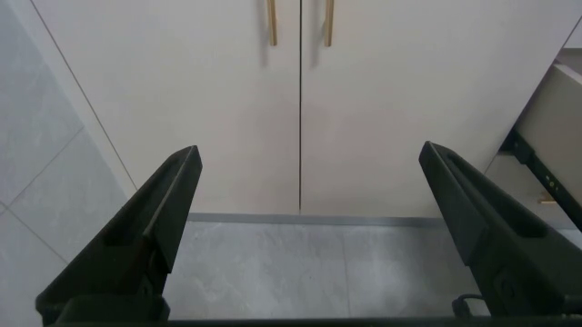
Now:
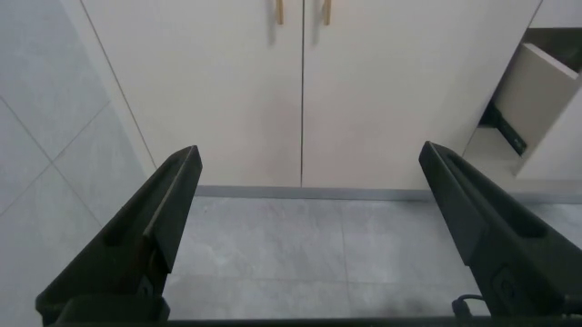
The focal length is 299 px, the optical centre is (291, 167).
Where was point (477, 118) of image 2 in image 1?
[498, 144]
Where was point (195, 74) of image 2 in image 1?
[178, 98]
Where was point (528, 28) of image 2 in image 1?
[563, 47]
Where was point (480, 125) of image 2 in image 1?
[501, 152]
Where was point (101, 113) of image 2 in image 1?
[72, 142]
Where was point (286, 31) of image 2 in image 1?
[281, 51]
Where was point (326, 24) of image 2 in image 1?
[328, 45]
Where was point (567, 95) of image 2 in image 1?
out of view
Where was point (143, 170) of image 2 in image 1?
[125, 198]
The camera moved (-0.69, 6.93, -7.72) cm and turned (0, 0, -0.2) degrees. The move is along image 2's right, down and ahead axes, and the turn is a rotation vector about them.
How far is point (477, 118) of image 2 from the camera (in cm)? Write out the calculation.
Same point in image 1: (498, 144)
Lens distortion: small
Corrected for the turn = (498, 144) rotated by (0, 0, 0.2) degrees = (498, 145)
Disparity in y = 145 - 118 = 27 px
Pixels from centre = 145 - 167 = -22 px
Depth = (focal length * move down - pixels from centre * move ahead) / disparity = (299 * 6.93 - (-22) * (-7.72)) / 27 = (2072.07 - 169.84) / 27 = 1902.23 / 27 = 70.5 cm
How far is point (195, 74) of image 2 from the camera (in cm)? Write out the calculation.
Same point in image 1: (178, 98)
Lens distortion: small
Corrected for the turn = (178, 98) rotated by (0, 0, 0.2) degrees = (178, 98)
Disparity in y = 98 - 74 = 24 px
Pixels from centre = 98 - 167 = -69 px
Depth = (focal length * move down - pixels from centre * move ahead) / disparity = (299 * 6.93 - (-69) * (-7.72)) / 24 = (2072.07 - 532.68) / 24 = 1539.39 / 24 = 64.1 cm
